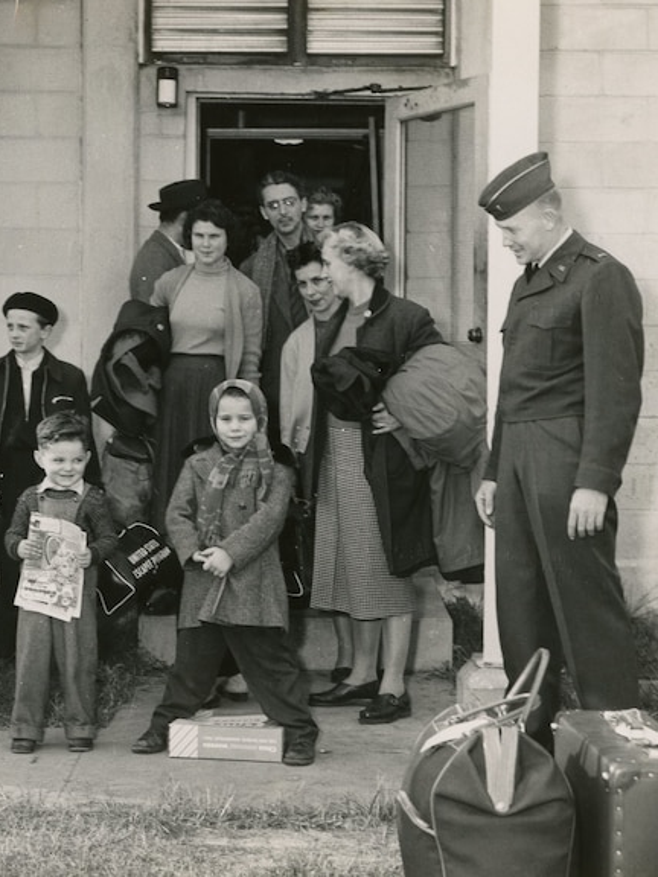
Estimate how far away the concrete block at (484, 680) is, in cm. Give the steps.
Edges: (481, 653), (481, 706)
True size ≈ 21.2 cm
Apparent size = 706 - 653 = 53 px
Focal length ≈ 1590 px
Distance from the camera = focal length · true size / apparent size = 1590 · 21.2 / 53 = 636.0 cm
